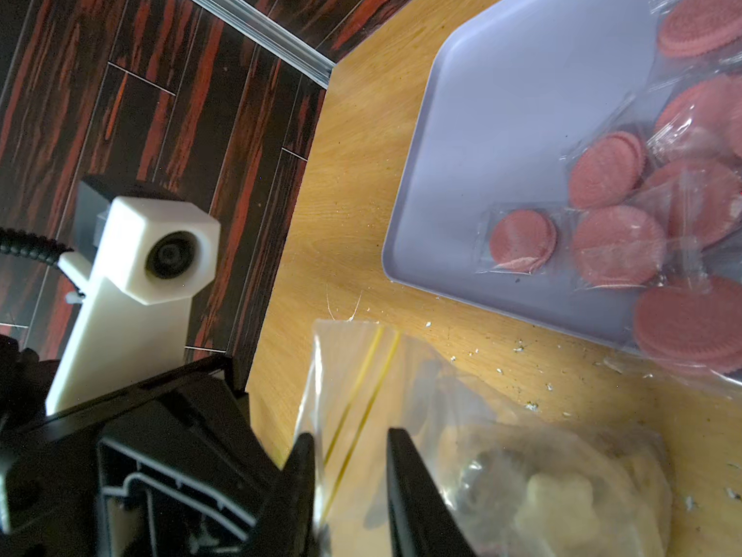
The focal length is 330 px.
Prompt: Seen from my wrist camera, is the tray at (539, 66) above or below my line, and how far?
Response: up: 10.4 cm

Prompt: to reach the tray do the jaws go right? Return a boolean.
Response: true

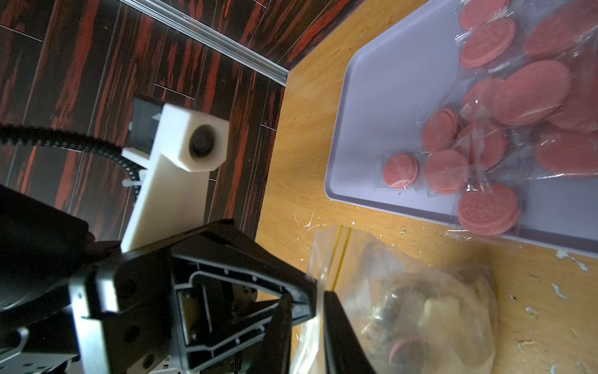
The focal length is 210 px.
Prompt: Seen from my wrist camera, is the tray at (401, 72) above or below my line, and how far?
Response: up: 9.0 cm

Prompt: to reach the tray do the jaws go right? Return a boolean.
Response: true

